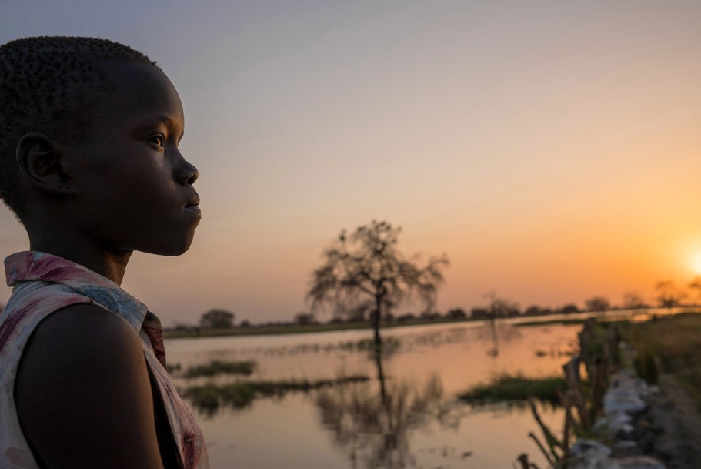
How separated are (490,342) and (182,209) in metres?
39.0

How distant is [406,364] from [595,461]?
18.8 metres

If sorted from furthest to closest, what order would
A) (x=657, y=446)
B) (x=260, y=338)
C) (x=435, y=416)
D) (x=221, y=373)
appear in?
1. (x=260, y=338)
2. (x=221, y=373)
3. (x=435, y=416)
4. (x=657, y=446)

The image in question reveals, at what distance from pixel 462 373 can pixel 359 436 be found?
9954 mm

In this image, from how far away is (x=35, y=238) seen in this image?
0.88 metres

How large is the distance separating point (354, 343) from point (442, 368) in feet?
54.9

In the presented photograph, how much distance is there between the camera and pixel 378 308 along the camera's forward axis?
38620 mm

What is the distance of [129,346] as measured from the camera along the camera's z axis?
2.09ft

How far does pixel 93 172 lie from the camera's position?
858 millimetres

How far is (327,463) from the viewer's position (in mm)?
10996

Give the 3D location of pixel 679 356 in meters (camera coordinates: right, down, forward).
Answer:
(10.31, 3.85, 19.43)

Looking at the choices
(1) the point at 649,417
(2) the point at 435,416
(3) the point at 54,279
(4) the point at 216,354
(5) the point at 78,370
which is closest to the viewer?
(5) the point at 78,370

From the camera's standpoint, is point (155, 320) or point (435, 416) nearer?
point (155, 320)

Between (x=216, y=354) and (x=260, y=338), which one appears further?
(x=260, y=338)

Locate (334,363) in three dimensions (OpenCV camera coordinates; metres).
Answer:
(-0.74, 5.80, 27.16)

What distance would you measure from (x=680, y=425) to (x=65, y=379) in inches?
440

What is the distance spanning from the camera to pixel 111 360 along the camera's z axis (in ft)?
2.03

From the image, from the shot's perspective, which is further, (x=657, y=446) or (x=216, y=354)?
(x=216, y=354)

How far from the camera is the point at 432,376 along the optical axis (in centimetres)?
2175

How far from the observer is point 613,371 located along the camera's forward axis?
18.7 m

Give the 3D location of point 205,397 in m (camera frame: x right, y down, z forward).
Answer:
(-4.16, 4.69, 17.26)

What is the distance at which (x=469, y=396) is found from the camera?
1718cm

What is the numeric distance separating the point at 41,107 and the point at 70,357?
0.42 meters
